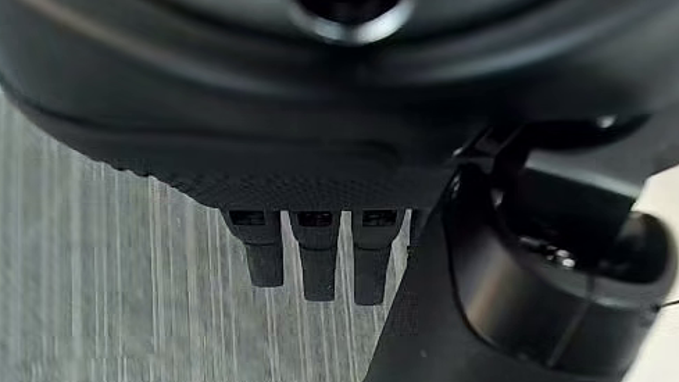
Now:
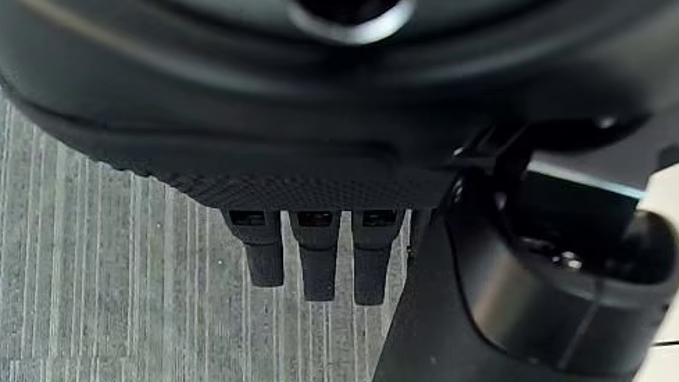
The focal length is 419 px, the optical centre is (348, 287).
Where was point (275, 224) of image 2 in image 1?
on the gripper
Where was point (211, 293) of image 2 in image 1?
[235, 288]
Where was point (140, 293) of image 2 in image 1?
[165, 291]
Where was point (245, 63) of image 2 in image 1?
on the gripper
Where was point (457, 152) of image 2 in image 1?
on the gripper
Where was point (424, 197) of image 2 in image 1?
on the gripper
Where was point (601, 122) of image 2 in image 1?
on the gripper
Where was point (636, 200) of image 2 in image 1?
on the gripper
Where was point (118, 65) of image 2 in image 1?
on the gripper
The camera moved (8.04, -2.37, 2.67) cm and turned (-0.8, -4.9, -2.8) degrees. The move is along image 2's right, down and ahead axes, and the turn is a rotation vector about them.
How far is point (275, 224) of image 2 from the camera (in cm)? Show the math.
In image 1: it moves with the camera, so can't triangulate
Estimated depth ~ 12.8 cm
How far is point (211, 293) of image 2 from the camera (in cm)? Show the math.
In image 1: (235, 288)
Lens distortion: small
Corrected for the turn = (235, 288) rotated by (0.8, 4.9, 2.8) degrees = (273, 278)
Parallax in x = 273 - 211 = 62 px
Pixels from centre = 273 - 348 = -75 px
Depth = (focal length * move right - pixels from centre * move ahead) / parallax = (419 * 8.04 - (-75) * 2.67) / 62 = (3368.76 - (-200.25)) / 62 = 3569.01 / 62 = 57.6 cm
